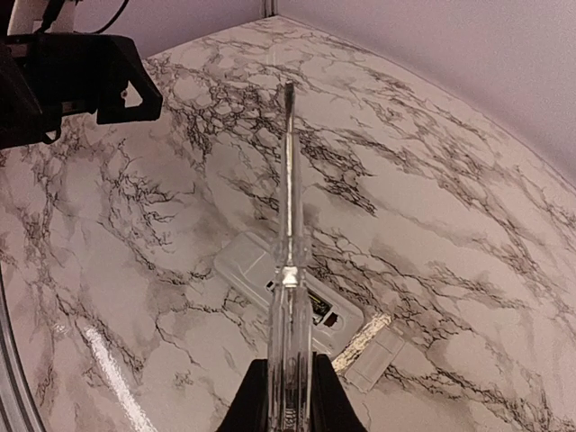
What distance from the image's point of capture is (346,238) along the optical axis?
0.959ft

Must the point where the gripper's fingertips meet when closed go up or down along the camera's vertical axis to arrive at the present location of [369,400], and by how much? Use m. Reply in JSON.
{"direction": "down", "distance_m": 0.093}

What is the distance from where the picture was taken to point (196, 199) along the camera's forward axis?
1.052 feet

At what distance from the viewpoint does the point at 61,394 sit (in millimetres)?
193

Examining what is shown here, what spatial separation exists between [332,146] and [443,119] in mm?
199

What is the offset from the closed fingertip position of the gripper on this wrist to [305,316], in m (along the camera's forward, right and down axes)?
(0.000, 0.005, -0.019)

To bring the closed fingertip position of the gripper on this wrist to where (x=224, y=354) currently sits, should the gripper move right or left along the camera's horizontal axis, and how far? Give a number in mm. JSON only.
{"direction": "left", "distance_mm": 47}

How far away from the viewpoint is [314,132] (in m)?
0.384

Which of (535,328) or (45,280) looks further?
(45,280)

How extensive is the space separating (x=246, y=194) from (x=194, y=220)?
0.196 ft

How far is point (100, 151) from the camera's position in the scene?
37.1 cm

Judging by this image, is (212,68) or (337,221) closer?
(337,221)

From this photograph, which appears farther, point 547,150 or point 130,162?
point 547,150

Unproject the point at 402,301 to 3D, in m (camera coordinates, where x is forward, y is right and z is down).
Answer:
(0.252, 0.107, 0.078)

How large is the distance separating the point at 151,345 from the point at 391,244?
237 millimetres

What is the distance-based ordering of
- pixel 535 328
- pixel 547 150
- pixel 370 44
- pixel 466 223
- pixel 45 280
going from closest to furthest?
pixel 535 328 < pixel 45 280 < pixel 466 223 < pixel 547 150 < pixel 370 44

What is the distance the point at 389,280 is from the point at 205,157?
0.802 feet

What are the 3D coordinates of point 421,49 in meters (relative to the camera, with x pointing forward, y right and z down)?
(0.485, 0.264, -0.309)

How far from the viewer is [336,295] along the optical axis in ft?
0.796

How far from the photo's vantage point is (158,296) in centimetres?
25.5

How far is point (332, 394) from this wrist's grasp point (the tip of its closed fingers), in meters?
0.028

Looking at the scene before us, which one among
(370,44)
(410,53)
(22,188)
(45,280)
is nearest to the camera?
(45,280)

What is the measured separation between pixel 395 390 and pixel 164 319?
200 mm

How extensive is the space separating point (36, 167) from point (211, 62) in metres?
0.350

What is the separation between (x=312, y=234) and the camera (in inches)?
11.61

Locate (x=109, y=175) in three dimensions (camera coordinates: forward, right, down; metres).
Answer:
(0.344, -0.213, -0.048)

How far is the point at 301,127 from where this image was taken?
39.2 centimetres
